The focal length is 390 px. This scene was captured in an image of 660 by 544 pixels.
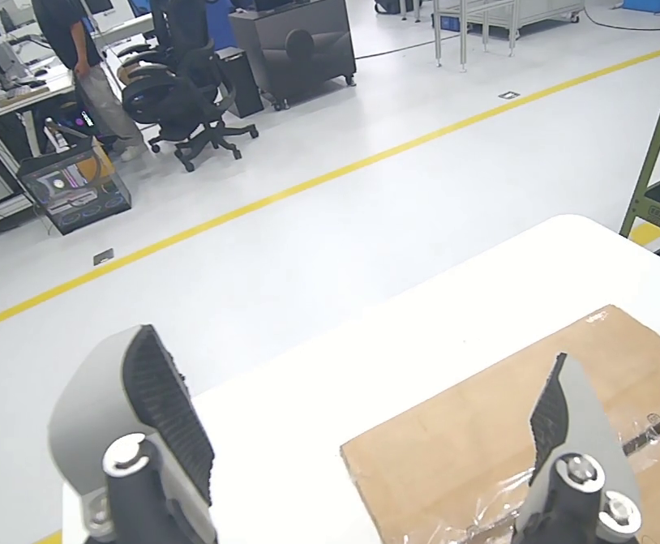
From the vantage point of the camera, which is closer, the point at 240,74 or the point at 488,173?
the point at 488,173

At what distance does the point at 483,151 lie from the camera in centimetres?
233.6

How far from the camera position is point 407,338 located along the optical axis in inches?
23.22

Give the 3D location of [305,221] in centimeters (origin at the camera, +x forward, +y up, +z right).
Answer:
(211.2, 25.7, -12.6)

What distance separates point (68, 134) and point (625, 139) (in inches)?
132.31

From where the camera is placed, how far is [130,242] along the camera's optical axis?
7.532ft

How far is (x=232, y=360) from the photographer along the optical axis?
57.43 inches

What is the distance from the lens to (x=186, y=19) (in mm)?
2495

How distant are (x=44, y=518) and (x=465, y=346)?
1385 millimetres

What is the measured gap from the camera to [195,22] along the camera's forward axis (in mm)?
2536

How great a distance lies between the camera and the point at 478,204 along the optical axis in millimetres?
1934

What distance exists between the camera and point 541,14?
147.43 inches

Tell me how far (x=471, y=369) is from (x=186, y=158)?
2840 millimetres

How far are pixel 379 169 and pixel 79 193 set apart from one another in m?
1.842

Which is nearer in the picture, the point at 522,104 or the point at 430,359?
the point at 430,359

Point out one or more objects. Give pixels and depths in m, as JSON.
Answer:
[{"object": "box", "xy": [653, 376], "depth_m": 0.288}]

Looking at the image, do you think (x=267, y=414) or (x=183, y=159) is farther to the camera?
(x=183, y=159)

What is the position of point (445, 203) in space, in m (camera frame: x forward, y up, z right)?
(1.992, 0.342, 0.584)
